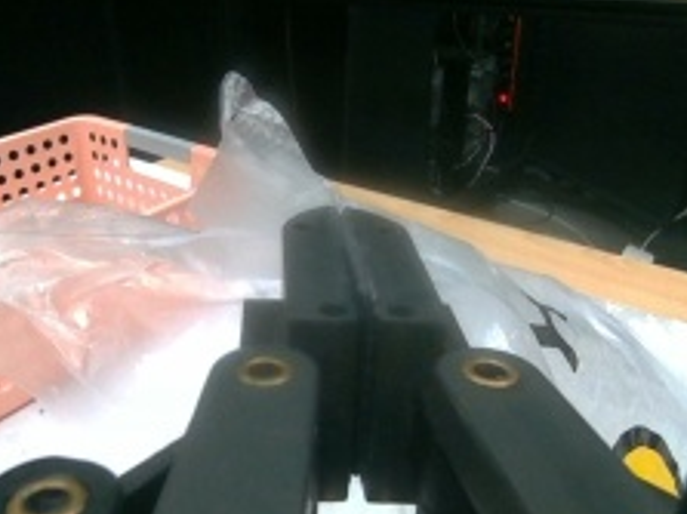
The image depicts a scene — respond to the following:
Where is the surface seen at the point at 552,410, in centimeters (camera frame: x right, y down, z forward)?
(2.0, 1.5, 6.8)

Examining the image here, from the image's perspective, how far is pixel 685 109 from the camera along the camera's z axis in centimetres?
169.3

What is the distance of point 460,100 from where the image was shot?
1.950 meters

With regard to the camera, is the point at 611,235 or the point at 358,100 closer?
the point at 358,100

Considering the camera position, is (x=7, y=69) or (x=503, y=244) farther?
(x=7, y=69)

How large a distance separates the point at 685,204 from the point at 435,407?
6.236 feet

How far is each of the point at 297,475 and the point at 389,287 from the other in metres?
0.036

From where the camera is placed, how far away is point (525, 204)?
2039 mm

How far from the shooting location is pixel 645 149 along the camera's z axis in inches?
70.91

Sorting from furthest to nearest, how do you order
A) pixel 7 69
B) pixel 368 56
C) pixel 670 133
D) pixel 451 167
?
pixel 451 167 > pixel 670 133 > pixel 368 56 > pixel 7 69

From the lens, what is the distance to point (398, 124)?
1.668 m

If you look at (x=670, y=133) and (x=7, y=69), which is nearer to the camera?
(x=7, y=69)

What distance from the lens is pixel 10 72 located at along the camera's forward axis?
1.232m

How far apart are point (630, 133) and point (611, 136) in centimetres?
5.5

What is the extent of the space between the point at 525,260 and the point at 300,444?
0.456m

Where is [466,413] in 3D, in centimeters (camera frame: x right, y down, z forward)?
(1.2, 1.6, 6.8)

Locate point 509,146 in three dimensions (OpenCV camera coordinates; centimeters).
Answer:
(50.4, -34.0, 209.4)

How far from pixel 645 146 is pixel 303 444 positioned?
1930mm

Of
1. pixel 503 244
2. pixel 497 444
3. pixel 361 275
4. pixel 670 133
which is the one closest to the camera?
pixel 497 444

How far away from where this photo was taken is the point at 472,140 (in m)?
2.001

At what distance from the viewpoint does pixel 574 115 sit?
1950 millimetres

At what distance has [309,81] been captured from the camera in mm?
1537

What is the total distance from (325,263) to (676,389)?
11.65 inches
